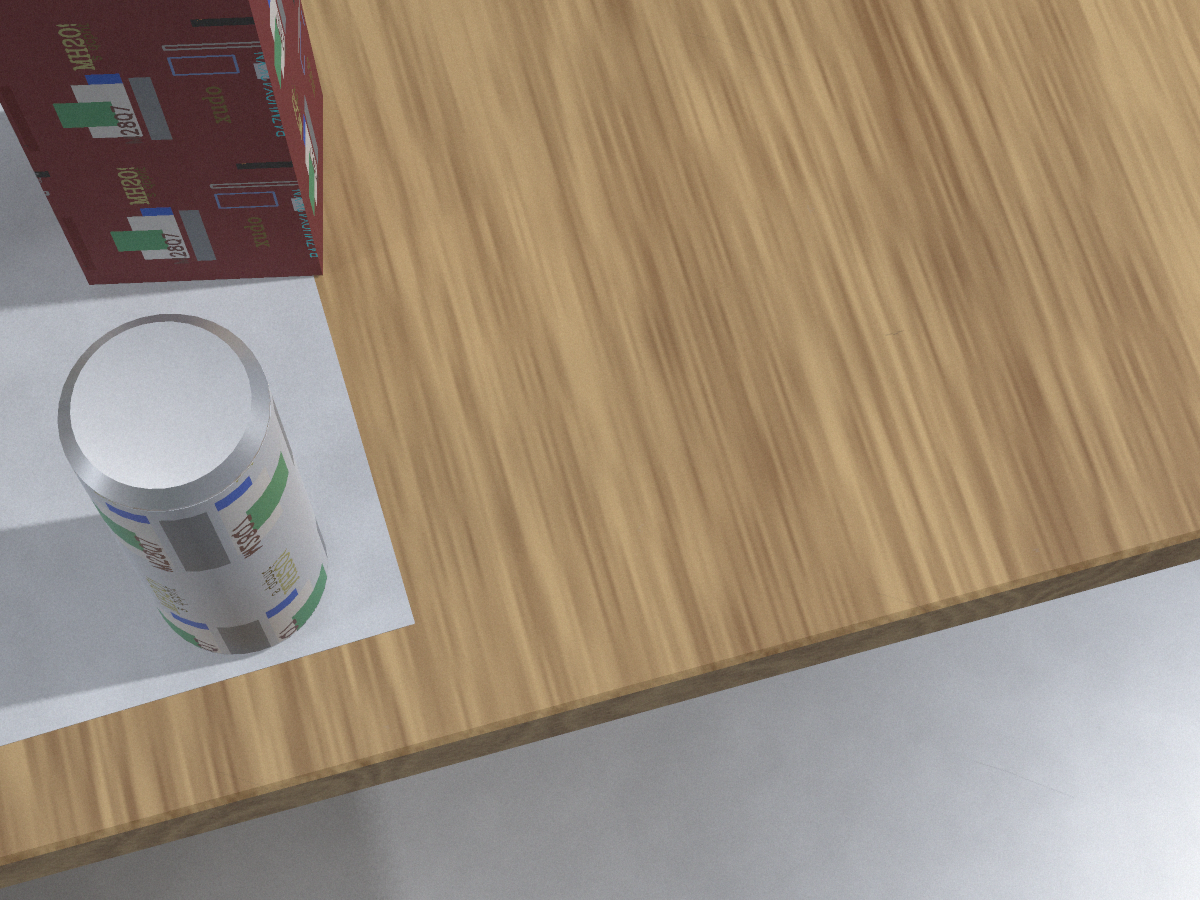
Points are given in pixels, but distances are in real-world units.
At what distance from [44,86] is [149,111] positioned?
0.097 ft

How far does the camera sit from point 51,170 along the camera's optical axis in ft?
2.19

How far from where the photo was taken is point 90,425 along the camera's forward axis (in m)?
0.57

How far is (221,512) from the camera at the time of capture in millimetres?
584

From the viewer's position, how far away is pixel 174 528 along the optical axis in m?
0.58

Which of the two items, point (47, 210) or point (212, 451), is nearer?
point (212, 451)

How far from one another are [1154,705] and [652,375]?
825 mm

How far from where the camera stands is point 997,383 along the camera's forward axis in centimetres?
72.3

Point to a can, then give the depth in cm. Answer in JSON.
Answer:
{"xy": [196, 480], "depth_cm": 56.9}

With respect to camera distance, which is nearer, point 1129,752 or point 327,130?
point 327,130

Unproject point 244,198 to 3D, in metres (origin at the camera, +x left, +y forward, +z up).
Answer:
(0.105, 0.687, 0.074)

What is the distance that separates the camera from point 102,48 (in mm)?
606

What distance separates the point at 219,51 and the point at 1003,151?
27.1 centimetres

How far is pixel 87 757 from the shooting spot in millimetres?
682

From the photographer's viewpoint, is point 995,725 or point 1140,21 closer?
point 1140,21

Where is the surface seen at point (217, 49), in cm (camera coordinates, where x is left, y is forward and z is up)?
(10.0, 60.9, 10.5)

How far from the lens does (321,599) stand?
69.8 cm

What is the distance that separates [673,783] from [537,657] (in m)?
0.77
